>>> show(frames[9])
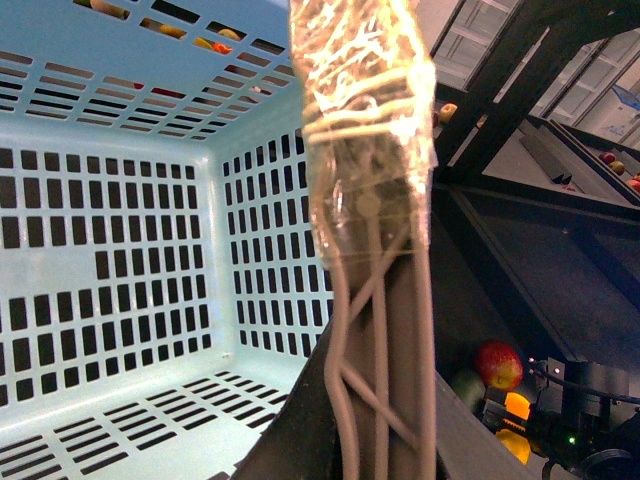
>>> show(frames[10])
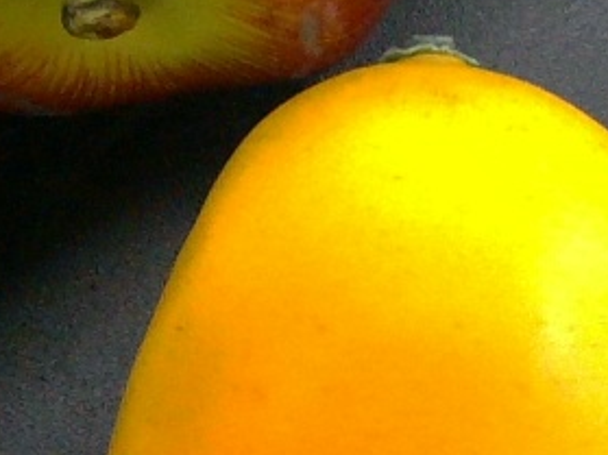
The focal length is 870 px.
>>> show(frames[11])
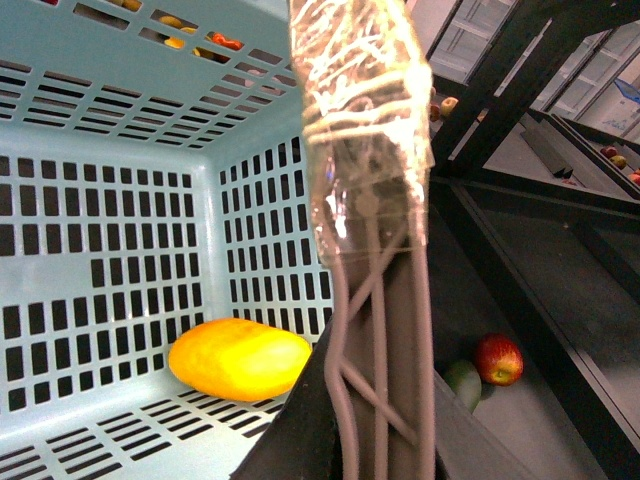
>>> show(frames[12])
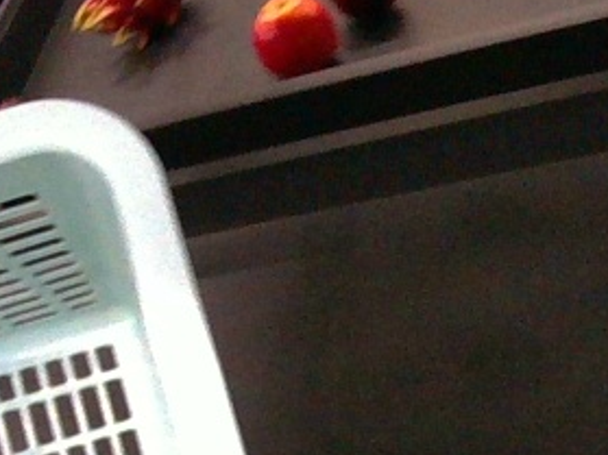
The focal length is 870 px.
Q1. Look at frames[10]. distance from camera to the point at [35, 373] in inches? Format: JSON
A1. {"answer_in": 4.4}

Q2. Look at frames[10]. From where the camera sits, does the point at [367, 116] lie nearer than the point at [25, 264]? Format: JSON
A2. {"answer": true}

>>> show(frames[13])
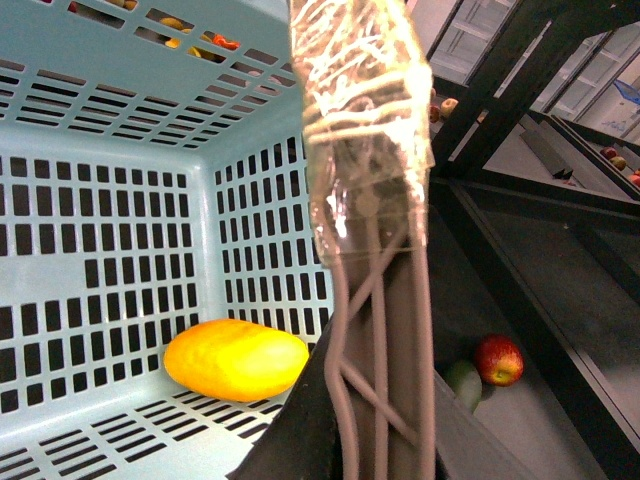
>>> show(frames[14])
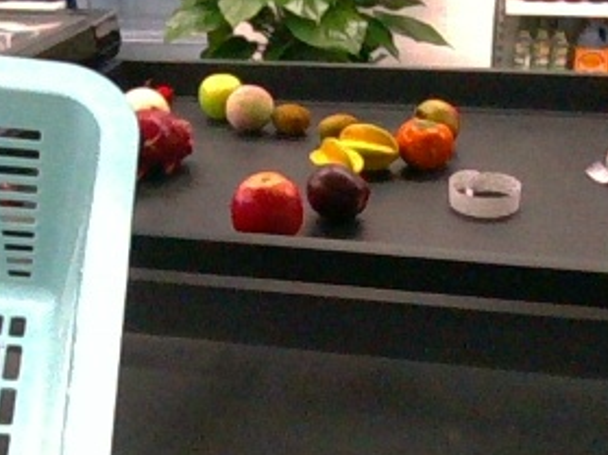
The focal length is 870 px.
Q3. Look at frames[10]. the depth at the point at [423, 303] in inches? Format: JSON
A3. {"answer_in": 2.7}

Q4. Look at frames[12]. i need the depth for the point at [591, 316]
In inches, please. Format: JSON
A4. {"answer_in": 25.1}

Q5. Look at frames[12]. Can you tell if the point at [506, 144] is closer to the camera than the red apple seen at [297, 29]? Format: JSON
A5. {"answer": true}

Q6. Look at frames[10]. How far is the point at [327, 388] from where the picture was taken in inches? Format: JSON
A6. {"answer_in": 2.6}

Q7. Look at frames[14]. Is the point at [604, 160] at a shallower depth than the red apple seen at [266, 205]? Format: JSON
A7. {"answer": false}

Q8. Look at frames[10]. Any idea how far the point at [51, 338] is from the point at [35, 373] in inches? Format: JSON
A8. {"answer_in": 0.2}

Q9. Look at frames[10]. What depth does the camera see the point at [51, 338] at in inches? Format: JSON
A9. {"answer_in": 4.4}

